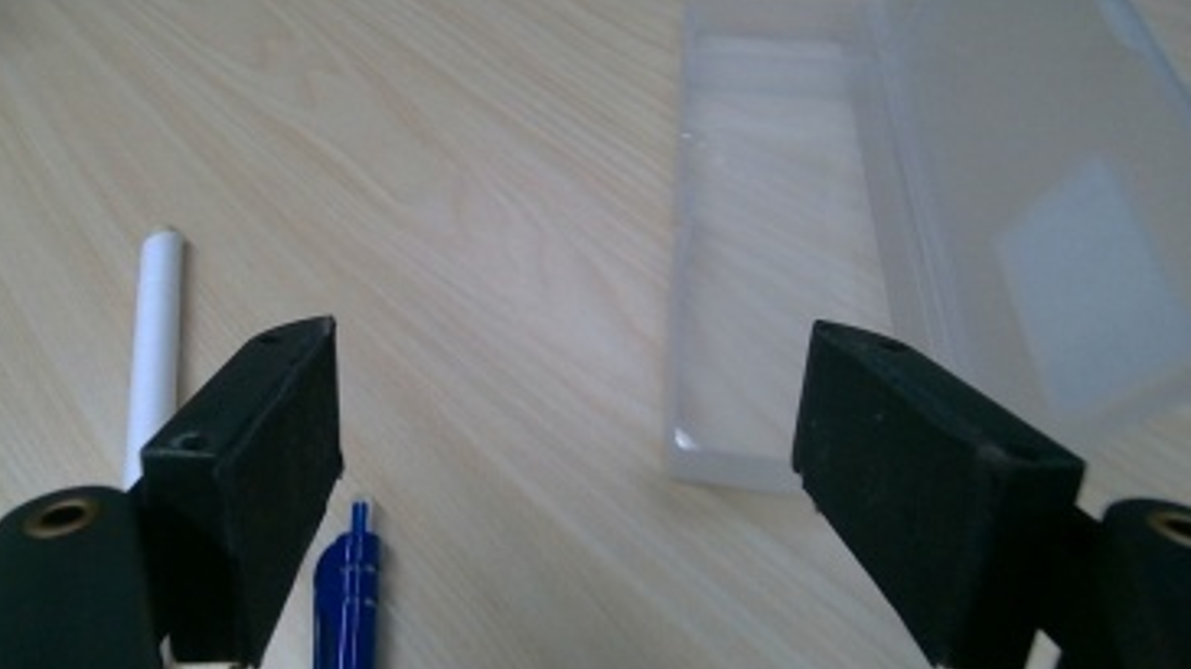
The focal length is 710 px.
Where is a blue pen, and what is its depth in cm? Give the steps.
Pixel: (347, 566)
Endpoints: (313, 599), (375, 602)
Size in the image = sqrt((375 - 313)^2 + (602 - 599)^2) = 62 px
Real size: about 1.5 cm
Depth = focal length * real size / size in the image = 710 * 1.5 / 62 = 17.2 cm
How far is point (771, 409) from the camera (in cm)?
20.2
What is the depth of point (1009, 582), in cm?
6.7
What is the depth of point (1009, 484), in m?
0.064
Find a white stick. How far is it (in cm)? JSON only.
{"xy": [161, 259], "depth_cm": 23.7}
